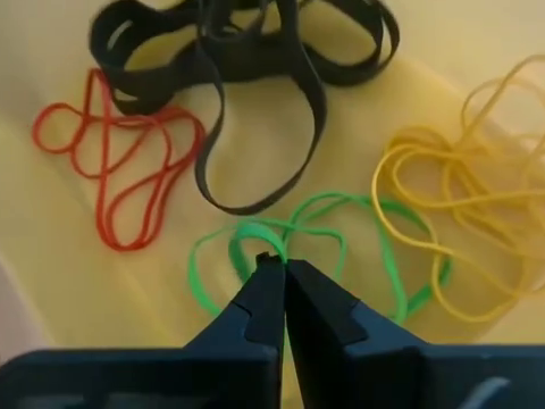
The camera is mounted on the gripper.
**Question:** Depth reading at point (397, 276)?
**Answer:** 6 inches

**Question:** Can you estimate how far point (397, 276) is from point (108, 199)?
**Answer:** 6 inches

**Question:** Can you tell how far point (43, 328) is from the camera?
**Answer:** 7 inches

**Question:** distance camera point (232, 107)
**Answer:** 7 inches

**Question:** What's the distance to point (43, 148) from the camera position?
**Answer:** 8 inches

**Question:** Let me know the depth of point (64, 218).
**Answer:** 7 inches

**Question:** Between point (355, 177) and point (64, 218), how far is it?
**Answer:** 6 inches

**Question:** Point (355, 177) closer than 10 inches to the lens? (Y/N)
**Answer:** Y

